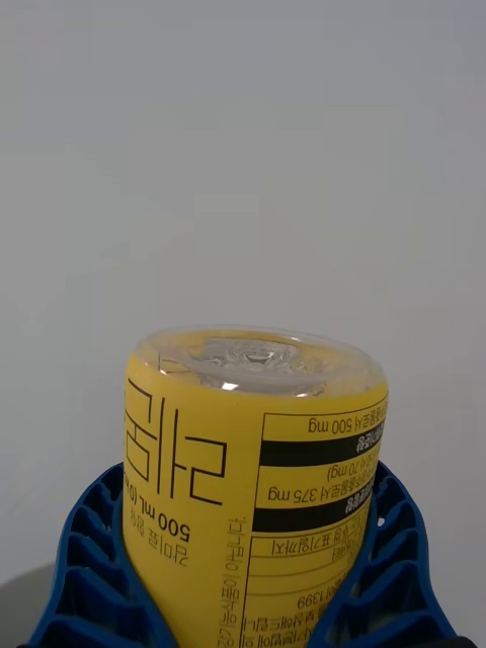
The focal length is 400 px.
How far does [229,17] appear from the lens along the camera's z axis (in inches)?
12.60

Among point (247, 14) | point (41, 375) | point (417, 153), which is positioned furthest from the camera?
point (41, 375)

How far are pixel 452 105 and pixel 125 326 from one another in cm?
30.9

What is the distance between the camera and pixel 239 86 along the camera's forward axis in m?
0.319

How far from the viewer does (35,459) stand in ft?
1.253

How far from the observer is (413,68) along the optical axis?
293mm

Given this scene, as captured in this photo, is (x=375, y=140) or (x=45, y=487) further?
(x=45, y=487)

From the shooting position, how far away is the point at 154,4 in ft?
1.089

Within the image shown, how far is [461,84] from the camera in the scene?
0.287 meters

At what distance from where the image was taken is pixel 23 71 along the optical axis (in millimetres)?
356

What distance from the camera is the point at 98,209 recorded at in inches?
13.68

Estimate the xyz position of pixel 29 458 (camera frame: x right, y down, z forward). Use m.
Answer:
(-0.206, 0.130, 0.383)

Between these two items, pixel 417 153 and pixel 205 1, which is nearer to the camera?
pixel 417 153

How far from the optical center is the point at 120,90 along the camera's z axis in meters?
0.339

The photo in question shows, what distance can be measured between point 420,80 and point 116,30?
0.255 metres

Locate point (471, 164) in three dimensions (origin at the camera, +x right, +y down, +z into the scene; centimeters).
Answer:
(16.6, -11.6, 28.5)

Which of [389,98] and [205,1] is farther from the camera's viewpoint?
[205,1]

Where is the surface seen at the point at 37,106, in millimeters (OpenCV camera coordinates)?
(-184, -197, 355)

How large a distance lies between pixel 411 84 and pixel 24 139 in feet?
1.092

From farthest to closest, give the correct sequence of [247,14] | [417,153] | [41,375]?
[41,375] → [247,14] → [417,153]

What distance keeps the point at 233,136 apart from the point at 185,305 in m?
0.142

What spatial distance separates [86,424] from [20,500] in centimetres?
11.5

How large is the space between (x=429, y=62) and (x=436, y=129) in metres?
0.051
